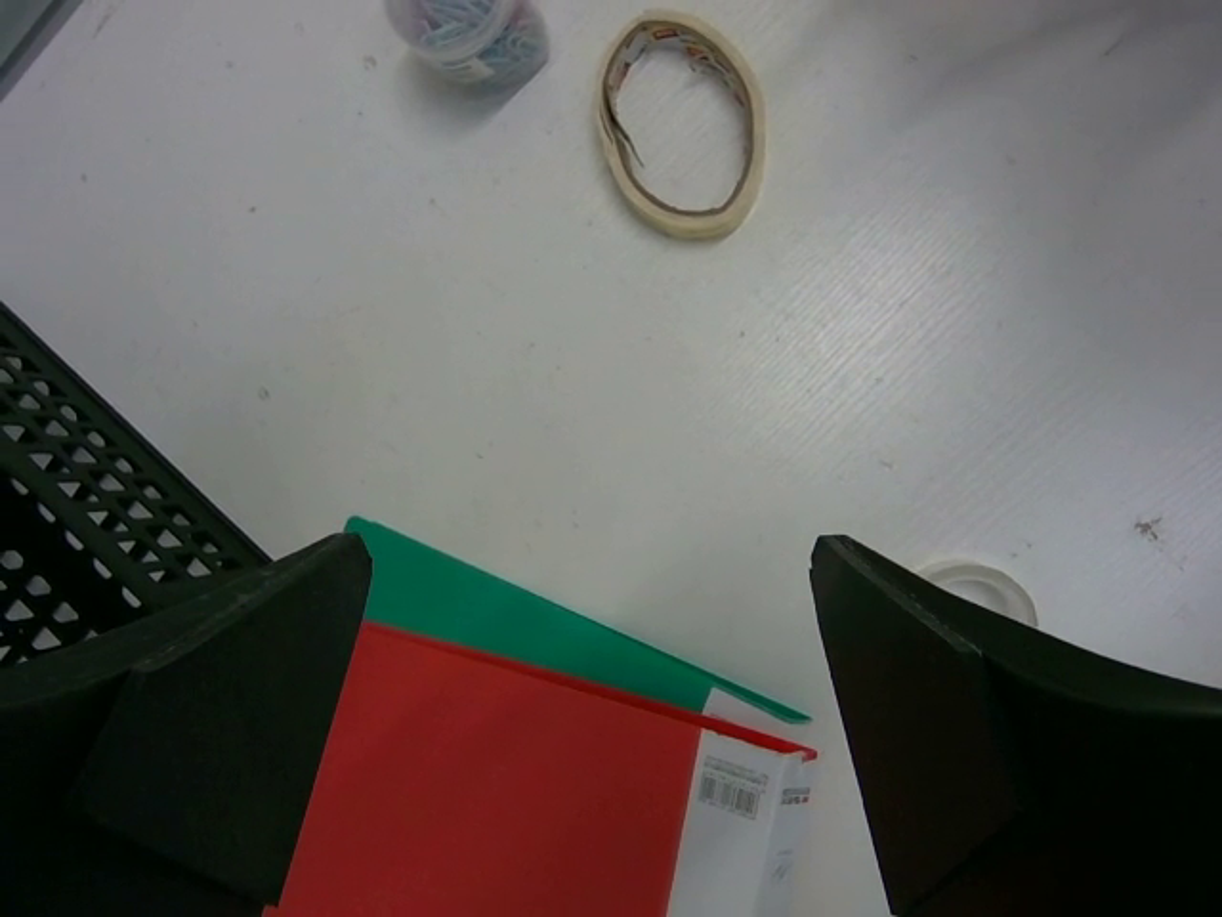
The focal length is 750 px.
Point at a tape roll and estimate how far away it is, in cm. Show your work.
Pixel: (655, 29)
Endpoints: (598, 125), (762, 125)
Size in the image = 762 − 598 = 164 px
True size ≈ 7.6 cm
Depth = focal length × true size / size in the image = 750 × 7.6 / 164 = 34.8 cm
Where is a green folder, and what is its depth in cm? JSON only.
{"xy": [430, 593], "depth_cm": 37.0}
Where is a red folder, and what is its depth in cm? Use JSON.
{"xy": [489, 784], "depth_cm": 34.8}
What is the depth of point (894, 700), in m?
0.107
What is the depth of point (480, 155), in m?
0.369
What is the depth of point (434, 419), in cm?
37.2
